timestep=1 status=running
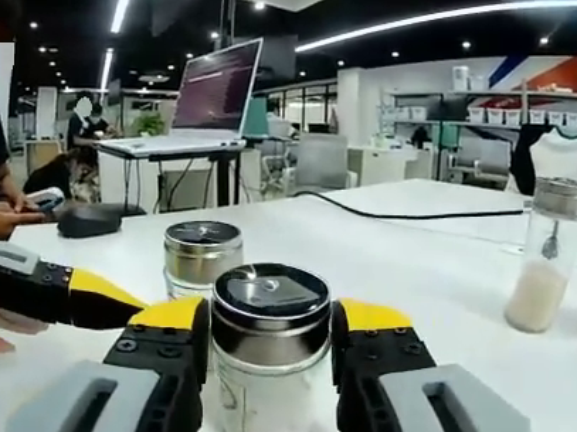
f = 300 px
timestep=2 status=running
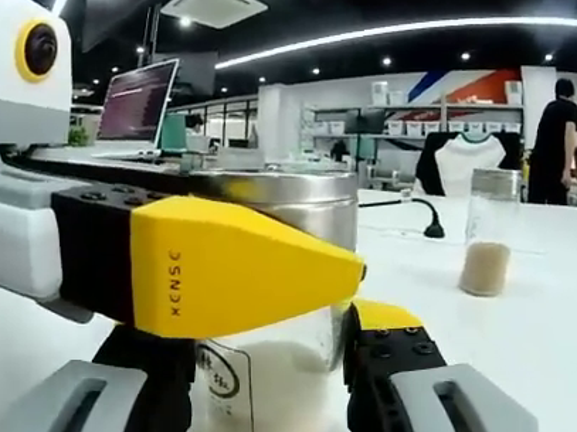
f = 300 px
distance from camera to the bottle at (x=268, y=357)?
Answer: Approx. 3.1 inches
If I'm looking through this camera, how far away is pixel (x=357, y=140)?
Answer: Approx. 146.9 inches
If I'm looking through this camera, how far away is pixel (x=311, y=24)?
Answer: Approx. 147.0 inches
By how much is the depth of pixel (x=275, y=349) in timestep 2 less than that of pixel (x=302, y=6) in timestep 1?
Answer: 112.3 inches
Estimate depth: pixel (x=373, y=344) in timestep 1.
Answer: Approx. 3.1 inches
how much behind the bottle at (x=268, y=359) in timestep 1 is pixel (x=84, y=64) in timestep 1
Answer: Approx. 170.6 inches
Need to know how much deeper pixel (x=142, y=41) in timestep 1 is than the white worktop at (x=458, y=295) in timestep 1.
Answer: Approx. 154.9 inches
